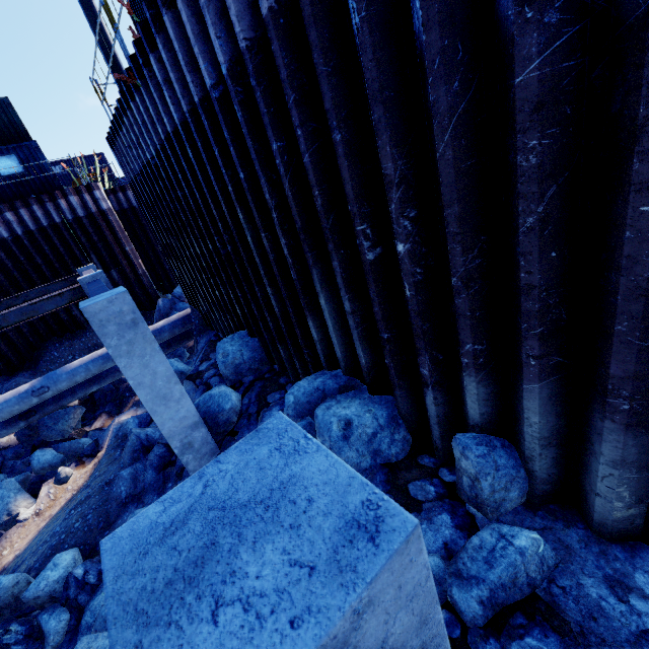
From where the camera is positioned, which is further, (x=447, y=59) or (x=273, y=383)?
(x=273, y=383)

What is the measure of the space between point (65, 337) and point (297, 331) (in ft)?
53.3

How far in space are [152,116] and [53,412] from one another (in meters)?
10.0

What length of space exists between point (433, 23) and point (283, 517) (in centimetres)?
252

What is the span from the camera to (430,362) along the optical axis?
3.24 m

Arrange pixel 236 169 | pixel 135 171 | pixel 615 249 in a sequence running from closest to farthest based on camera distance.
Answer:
pixel 615 249
pixel 236 169
pixel 135 171

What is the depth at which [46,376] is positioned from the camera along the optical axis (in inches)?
391

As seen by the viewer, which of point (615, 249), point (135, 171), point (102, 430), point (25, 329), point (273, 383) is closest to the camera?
point (615, 249)

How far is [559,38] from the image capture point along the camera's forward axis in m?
1.53

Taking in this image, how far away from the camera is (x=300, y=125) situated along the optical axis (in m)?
3.04

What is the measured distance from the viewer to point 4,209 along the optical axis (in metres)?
13.9

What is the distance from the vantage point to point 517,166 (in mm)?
1855

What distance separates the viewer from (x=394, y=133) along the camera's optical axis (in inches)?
93.8

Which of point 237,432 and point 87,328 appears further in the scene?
point 87,328

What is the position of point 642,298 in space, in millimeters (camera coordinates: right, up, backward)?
(1669, 136, -1704)

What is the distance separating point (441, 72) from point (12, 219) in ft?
62.5

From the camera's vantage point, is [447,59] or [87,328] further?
[87,328]

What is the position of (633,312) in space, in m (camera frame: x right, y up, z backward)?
(1.68, 0.06, -1.76)

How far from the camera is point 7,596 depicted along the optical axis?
17.0 feet

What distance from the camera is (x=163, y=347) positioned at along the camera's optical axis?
12156 millimetres

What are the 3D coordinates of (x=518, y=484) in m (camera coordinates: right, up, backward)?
(1.74, -1.43, -2.91)

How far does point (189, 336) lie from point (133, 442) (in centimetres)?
560

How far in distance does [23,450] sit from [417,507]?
13452mm
